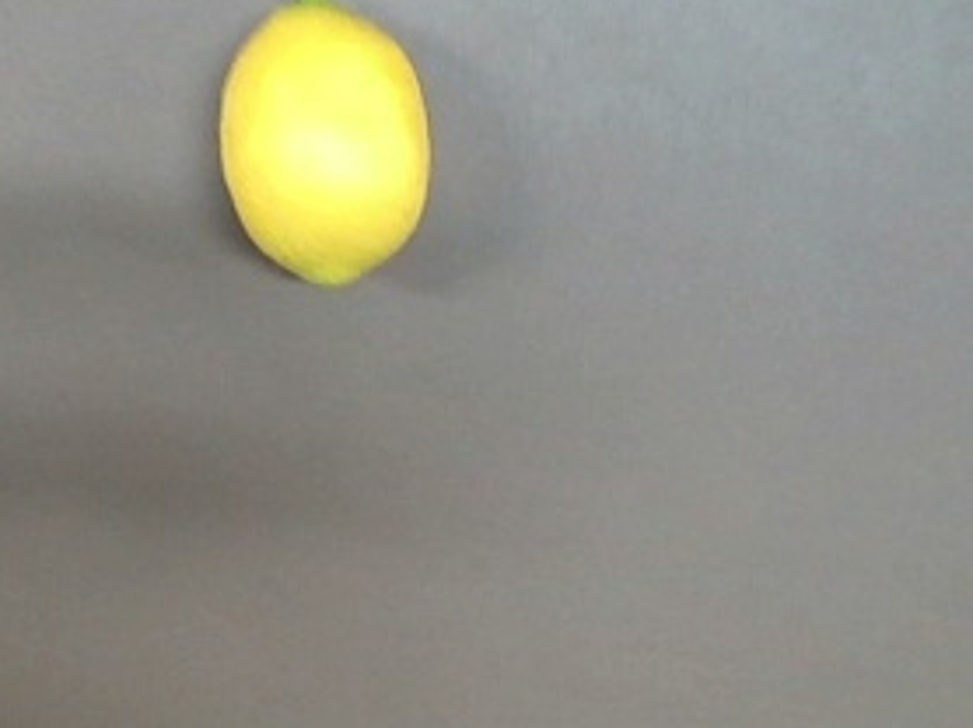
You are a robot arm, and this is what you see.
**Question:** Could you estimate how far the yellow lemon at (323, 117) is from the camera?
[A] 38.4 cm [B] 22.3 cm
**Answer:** A

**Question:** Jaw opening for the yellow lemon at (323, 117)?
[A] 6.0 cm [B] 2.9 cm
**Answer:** A

